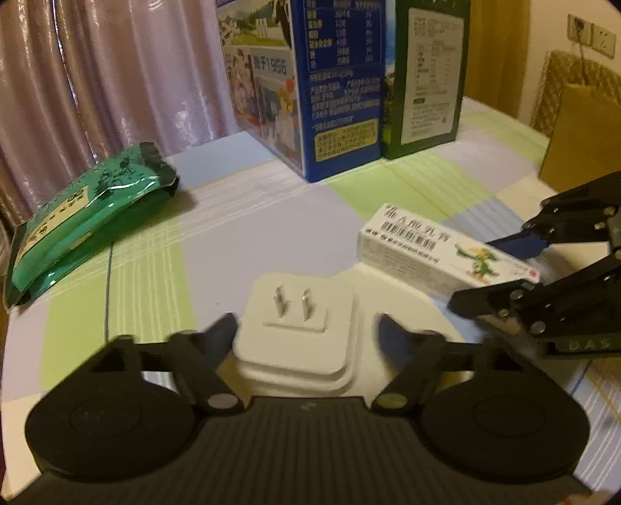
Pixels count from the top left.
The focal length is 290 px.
- Which has the larger depth value, the checked tablecloth at (272, 218) or the white plug adapter at (297, 330)?
A. the white plug adapter B. the checked tablecloth
- B
- Which is closest to the camera between the surface at (320, 389) and the surface at (475, 188)?
A. the surface at (320, 389) B. the surface at (475, 188)
- A
- Say how far the green foil packet at (89, 218) is from the checked tablecloth at (272, 218).
A. 1.490 meters B. 0.167 meters C. 0.719 meters D. 0.347 meters
- B
- How far from the camera would you say the green foil packet at (89, 218) is?
A. 0.202 meters B. 0.384 meters
- A
- I want the one farther from the camera, the surface at (396, 75) or the surface at (477, 121).
A. the surface at (396, 75) B. the surface at (477, 121)
- B
